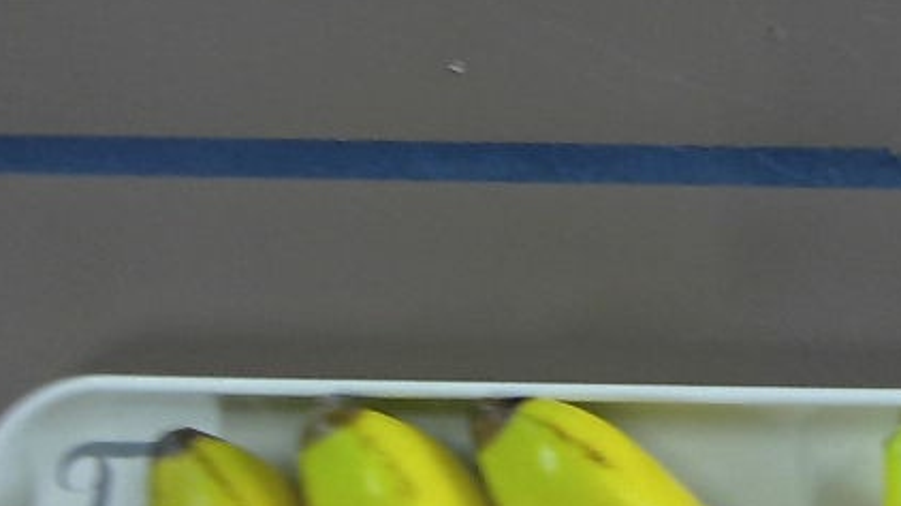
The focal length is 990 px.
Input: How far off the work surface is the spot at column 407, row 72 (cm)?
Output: It's 0.0 centimeters up.
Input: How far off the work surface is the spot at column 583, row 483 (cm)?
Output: Its height is 3.3 centimeters.
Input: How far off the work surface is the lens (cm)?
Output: It's 24.4 centimeters up.
